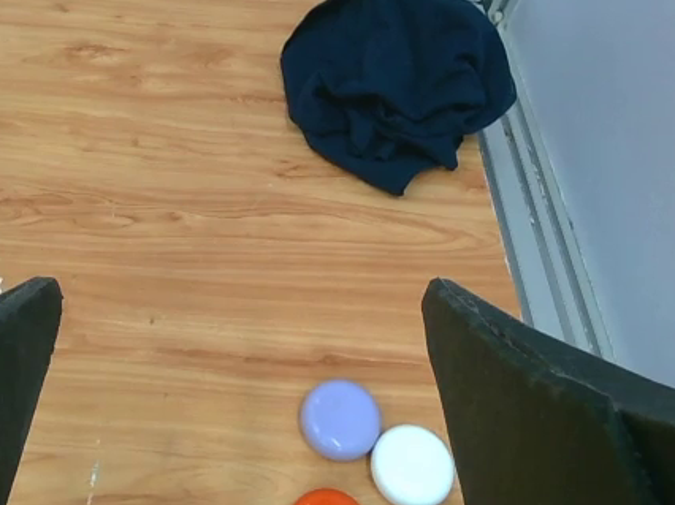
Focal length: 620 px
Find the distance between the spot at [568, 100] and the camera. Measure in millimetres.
599
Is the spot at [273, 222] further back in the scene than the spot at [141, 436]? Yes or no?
yes
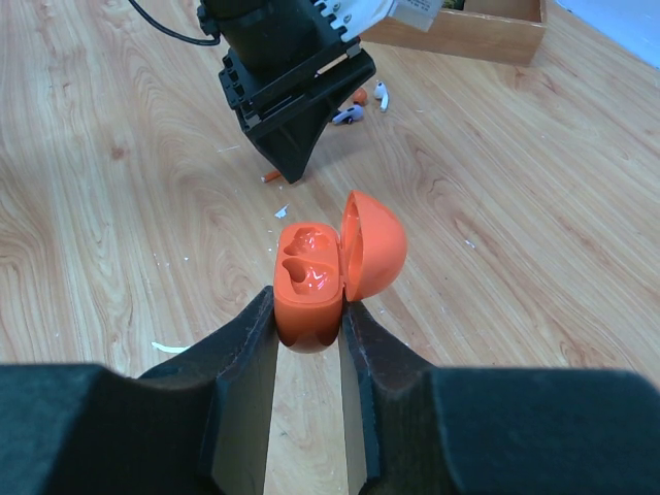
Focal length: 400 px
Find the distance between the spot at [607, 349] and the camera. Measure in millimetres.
285
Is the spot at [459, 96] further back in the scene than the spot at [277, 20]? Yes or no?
yes
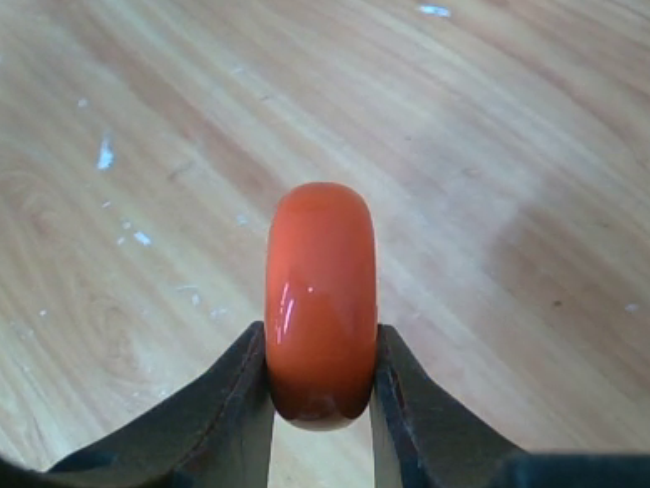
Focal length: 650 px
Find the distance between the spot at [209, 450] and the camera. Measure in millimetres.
80
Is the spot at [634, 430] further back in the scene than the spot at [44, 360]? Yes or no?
no
